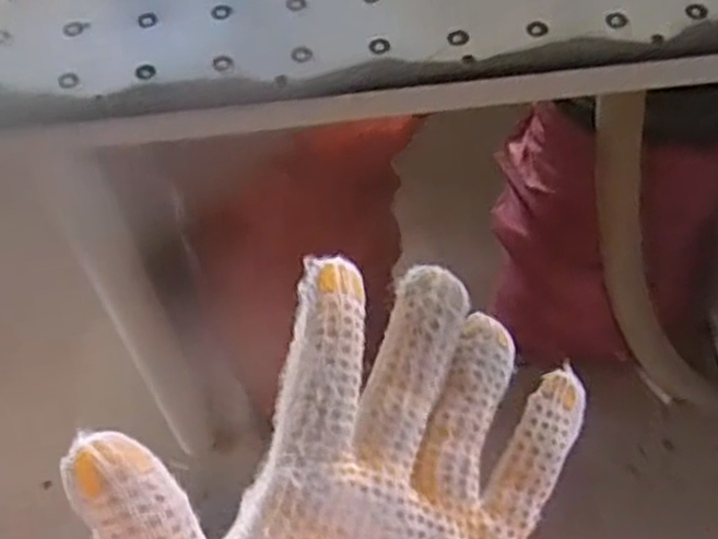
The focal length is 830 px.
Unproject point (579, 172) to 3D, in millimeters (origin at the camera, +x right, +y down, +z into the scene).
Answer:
(338, -143, 1329)

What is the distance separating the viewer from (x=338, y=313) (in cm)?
27.2

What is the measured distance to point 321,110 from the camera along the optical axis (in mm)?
875

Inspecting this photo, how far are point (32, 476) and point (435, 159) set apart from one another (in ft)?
3.490

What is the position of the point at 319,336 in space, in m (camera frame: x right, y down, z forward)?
(-0.013, 0.022, 0.267)

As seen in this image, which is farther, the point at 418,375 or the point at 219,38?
the point at 219,38

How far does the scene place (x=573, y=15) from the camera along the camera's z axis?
34.63 inches

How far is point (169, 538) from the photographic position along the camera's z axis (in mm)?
216

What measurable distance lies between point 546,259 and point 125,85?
35.34 inches

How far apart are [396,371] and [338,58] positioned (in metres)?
0.621

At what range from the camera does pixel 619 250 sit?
134.7 cm

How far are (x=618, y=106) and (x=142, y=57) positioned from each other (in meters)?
0.631

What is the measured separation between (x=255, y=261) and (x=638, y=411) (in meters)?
0.896

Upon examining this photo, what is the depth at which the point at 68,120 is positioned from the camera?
847 mm

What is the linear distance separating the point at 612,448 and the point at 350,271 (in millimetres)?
1478

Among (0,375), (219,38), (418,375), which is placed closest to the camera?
(418,375)

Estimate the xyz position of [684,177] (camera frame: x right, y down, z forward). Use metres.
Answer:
(0.532, -0.143, 1.423)

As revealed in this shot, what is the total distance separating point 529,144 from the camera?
1.502 metres

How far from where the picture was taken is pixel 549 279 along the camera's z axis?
1.531 m

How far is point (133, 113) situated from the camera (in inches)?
33.58

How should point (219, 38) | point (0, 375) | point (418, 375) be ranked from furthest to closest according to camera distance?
point (0, 375), point (219, 38), point (418, 375)
